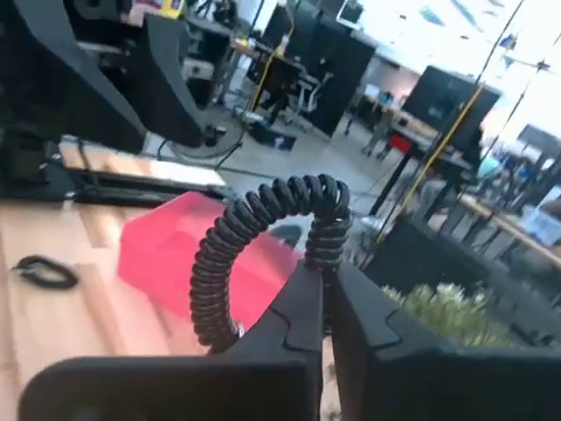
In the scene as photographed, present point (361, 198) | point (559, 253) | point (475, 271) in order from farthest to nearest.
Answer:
point (361, 198) > point (559, 253) > point (475, 271)

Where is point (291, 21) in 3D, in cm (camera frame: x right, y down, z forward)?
(13.2, -226.1, 454.2)

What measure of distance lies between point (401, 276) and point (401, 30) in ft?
11.72

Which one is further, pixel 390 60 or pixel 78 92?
pixel 390 60

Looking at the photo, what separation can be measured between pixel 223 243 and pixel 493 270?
2.66 metres

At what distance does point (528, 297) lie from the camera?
7.578 ft

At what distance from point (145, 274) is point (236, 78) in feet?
16.05

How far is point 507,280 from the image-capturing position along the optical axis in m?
2.37

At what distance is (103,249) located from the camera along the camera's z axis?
0.49m

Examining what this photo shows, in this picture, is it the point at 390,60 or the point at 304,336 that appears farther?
the point at 390,60

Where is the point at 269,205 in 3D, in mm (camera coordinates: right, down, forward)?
(-3, -1, 103)

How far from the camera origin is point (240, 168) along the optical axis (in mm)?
3426

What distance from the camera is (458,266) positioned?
2246mm

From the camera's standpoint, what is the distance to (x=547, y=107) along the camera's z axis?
12.277 feet

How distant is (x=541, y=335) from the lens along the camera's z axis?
2487mm

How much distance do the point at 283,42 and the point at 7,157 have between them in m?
4.42

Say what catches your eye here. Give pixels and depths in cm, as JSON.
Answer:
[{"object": "coil", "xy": [318, 260], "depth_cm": 10.3}, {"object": "black spring keychain", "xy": [263, 222], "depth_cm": 10.5}]

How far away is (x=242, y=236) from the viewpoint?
0.10 meters
